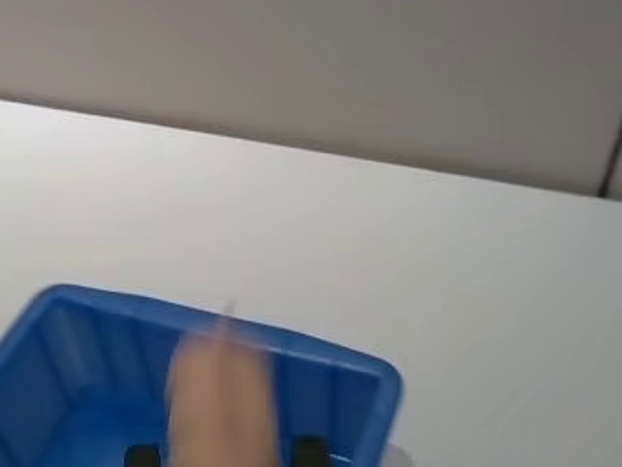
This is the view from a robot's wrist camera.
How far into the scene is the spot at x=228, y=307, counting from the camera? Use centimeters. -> 42.9cm
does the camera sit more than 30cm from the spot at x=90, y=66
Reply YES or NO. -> YES
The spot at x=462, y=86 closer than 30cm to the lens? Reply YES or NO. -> NO
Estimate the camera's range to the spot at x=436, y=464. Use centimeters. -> 35.1cm
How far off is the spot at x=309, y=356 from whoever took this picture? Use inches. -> 12.1in
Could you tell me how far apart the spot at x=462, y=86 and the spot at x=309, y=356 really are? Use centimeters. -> 25.8cm
